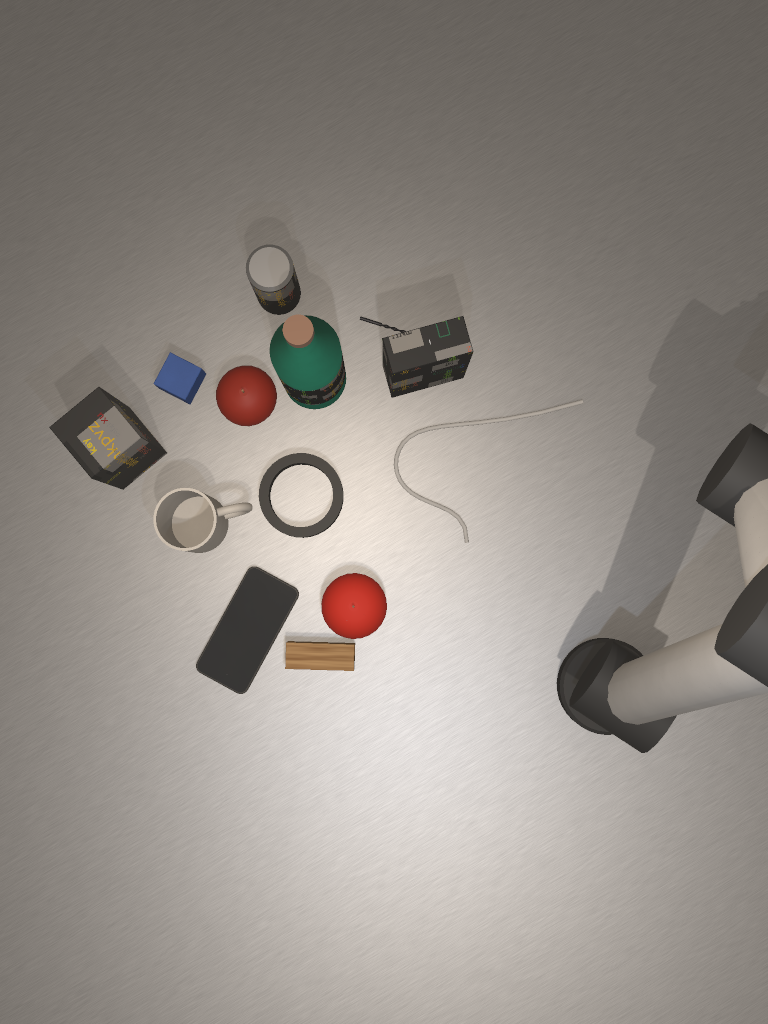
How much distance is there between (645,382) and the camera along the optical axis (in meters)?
1.570

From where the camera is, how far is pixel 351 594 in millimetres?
1487

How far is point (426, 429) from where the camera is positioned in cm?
156.2

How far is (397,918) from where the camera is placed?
1536 mm

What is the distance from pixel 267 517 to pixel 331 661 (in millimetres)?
185

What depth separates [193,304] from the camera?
157.5 centimetres

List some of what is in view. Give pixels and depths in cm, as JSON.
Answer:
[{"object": "box", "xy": [426, 356], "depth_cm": 138.9}, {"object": "mug", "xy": [194, 520], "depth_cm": 155.7}]

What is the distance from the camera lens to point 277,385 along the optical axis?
61.81 inches

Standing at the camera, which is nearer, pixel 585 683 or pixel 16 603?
pixel 585 683

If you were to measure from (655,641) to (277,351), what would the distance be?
1.882ft

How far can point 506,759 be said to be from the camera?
60.86 inches

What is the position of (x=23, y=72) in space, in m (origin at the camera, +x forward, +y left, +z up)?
(1.591, 0.440, 0.536)

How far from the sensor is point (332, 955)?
153.4cm

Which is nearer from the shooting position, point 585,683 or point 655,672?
point 655,672

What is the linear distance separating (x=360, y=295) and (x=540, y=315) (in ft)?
0.717

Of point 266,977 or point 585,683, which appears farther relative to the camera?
point 266,977

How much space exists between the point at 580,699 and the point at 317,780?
1.170 ft

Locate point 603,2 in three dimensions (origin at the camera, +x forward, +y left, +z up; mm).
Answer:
(1595, -268, 623)
